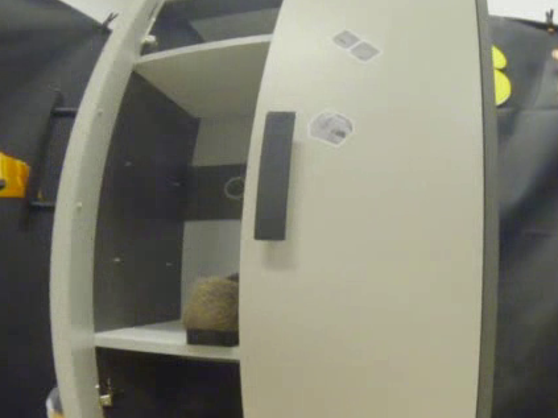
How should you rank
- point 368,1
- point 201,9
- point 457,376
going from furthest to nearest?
point 201,9 → point 368,1 → point 457,376

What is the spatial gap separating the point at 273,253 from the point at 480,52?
37.8cm

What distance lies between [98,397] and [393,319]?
41.0 cm

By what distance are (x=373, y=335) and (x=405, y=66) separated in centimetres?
34.8

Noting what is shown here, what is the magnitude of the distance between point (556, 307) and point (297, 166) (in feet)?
2.65

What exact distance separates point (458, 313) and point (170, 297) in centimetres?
53.6

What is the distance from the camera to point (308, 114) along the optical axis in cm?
45.4

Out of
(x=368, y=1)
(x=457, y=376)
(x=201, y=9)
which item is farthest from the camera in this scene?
(x=201, y=9)

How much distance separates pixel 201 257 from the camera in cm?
80.7

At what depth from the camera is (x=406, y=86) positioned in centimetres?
45.5

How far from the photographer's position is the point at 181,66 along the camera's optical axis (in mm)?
636

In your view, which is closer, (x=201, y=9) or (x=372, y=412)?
(x=372, y=412)

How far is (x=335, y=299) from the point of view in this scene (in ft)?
1.35

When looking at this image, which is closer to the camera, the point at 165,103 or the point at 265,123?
the point at 265,123

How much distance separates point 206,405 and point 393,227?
21.92 inches

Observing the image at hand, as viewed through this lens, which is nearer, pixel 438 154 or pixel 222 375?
pixel 438 154

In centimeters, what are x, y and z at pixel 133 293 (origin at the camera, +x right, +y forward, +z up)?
(-23.9, 64.2, -13.6)

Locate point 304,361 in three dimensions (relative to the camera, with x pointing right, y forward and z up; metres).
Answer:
(0.021, 0.403, -0.174)

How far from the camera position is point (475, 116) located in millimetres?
443

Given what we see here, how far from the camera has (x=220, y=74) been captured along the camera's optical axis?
668mm

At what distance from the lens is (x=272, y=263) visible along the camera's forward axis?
424 millimetres

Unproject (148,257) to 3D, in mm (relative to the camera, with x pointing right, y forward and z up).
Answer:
(-226, 696, -81)

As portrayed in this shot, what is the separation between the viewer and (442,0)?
48.7 centimetres
